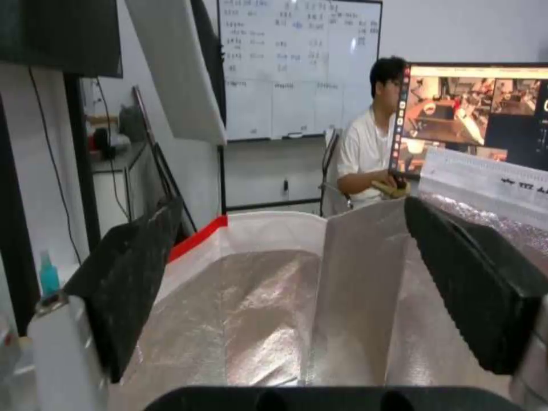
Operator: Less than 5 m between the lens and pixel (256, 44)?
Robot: Yes
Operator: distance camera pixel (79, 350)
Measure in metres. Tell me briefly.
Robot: Approximately 0.061 m.
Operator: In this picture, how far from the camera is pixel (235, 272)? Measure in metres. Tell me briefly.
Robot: 0.284 m or so.
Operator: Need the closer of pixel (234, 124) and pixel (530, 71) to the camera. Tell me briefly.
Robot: Pretty sure it's pixel (530, 71).
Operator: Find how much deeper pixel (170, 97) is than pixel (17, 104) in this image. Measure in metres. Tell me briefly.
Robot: Pixel (170, 97) sits 0.835 m further back.
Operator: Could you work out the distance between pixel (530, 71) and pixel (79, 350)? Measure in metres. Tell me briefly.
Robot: It comes to 1.384 m.
